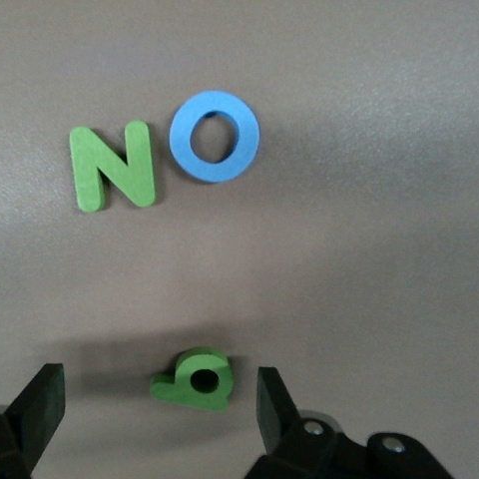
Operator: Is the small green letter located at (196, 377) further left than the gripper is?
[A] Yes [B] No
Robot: [B] No
